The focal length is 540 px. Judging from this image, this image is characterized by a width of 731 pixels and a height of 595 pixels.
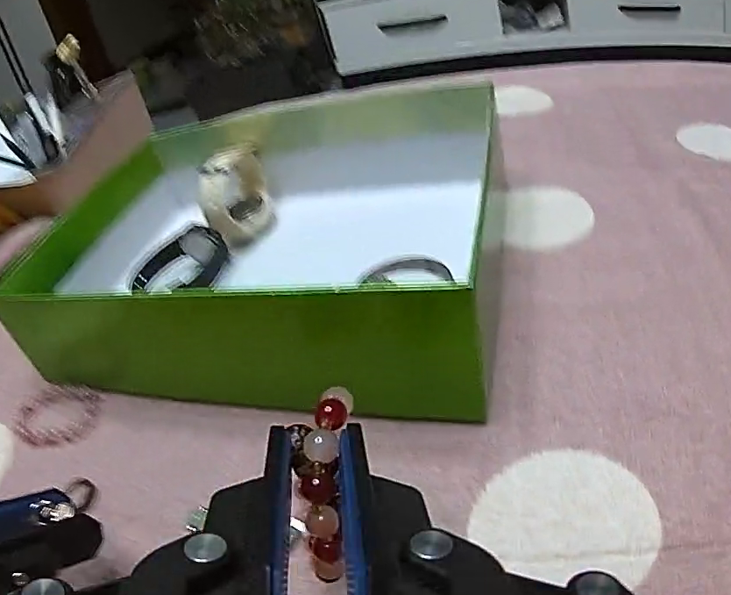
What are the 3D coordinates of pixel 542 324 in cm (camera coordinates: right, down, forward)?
(8.8, 1.3, 25.6)

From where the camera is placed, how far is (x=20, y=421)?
28.1cm

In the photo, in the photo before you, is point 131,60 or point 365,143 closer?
point 365,143

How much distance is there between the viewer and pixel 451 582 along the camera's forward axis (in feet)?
0.23

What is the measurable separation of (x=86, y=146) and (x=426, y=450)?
0.48 metres

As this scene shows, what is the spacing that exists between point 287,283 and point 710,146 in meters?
0.34

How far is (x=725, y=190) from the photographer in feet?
0.99

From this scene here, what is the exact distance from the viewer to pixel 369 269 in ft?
1.05

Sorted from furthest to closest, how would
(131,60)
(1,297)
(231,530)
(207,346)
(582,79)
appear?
(131,60)
(582,79)
(1,297)
(207,346)
(231,530)

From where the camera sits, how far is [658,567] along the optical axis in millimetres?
152

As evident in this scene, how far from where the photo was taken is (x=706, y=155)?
339 mm

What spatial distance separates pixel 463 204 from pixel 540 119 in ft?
0.50

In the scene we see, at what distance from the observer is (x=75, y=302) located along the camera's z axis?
9.15 inches

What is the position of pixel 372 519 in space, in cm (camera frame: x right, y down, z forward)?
(0.2, 3.9, 8.9)

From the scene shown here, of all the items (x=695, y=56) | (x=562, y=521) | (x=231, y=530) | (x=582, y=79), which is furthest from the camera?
(x=695, y=56)

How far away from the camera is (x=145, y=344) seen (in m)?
0.24

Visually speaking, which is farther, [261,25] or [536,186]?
[261,25]

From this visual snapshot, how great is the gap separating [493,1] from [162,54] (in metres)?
2.55

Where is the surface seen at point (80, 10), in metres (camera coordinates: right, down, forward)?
(-1.458, -1.524, 2.249)

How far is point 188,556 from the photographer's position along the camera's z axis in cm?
7.3

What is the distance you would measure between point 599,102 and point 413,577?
473 mm

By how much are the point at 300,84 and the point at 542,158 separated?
161.8 centimetres

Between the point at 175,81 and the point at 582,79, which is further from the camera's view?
the point at 175,81
